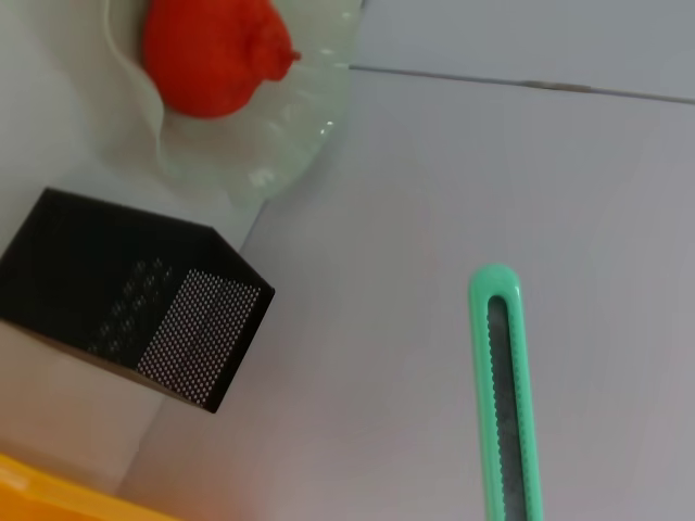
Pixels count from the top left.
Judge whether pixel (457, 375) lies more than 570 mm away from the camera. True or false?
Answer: false
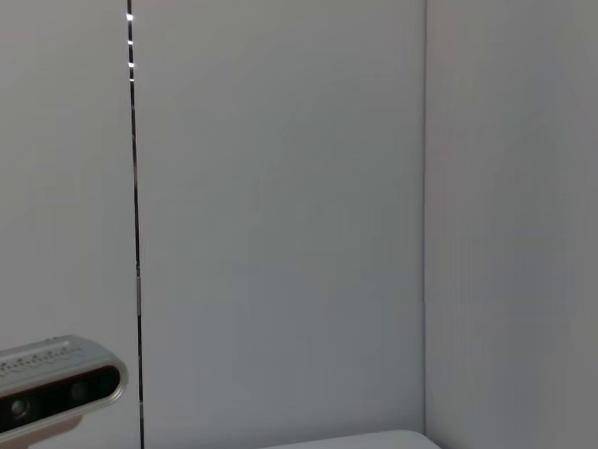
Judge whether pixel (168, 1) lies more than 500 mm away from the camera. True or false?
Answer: true
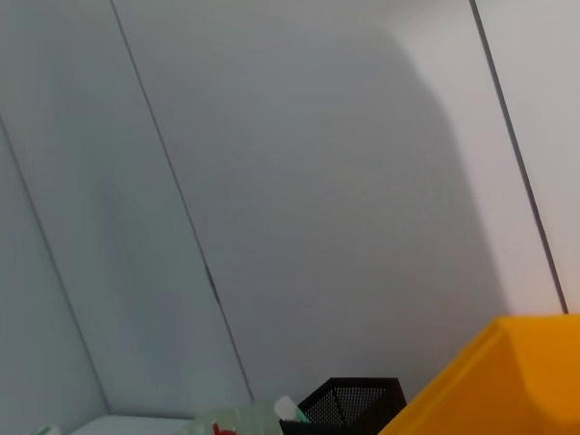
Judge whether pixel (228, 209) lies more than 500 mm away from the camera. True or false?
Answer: true
